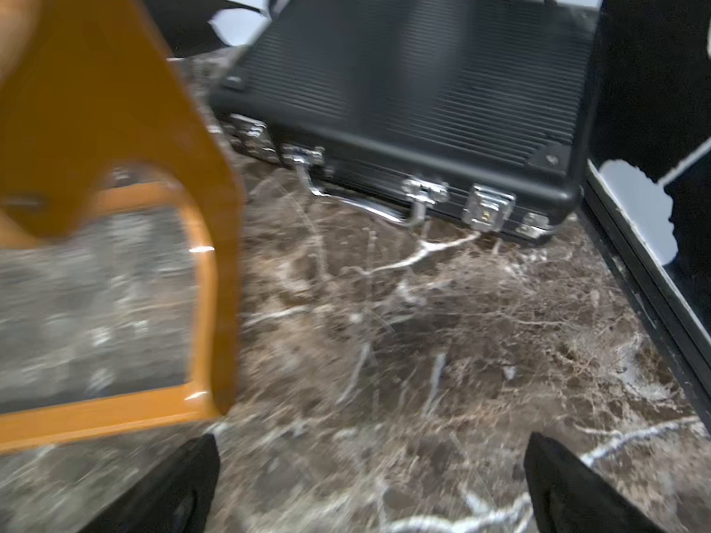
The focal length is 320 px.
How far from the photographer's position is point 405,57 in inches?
10.44

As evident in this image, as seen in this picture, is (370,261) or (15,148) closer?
(15,148)

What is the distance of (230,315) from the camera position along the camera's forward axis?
231mm

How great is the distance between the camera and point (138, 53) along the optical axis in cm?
16.7

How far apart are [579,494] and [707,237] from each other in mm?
287

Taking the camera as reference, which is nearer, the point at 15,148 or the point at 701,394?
the point at 15,148

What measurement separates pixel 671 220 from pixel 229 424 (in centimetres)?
37.8

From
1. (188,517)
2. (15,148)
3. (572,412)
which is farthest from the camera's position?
(572,412)

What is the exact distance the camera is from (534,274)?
0.781ft

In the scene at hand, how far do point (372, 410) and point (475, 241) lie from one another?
0.145 meters

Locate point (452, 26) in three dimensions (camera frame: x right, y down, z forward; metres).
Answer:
(0.085, -0.195, 0.276)

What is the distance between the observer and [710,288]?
9.45 inches

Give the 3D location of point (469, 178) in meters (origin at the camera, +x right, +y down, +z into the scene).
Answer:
(0.078, -0.056, 0.214)

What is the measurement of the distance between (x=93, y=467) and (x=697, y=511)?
0.367 m

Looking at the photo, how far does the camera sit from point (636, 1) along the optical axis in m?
0.253

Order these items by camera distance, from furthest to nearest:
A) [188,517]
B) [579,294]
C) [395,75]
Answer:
[395,75], [579,294], [188,517]

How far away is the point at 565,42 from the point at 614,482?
296 mm

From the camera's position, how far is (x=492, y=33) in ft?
0.874

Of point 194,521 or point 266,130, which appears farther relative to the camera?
point 266,130

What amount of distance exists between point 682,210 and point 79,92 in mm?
395

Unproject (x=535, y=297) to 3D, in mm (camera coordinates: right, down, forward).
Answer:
(133, 21, 231)

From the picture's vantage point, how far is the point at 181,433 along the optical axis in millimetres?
219

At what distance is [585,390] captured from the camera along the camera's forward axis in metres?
0.201
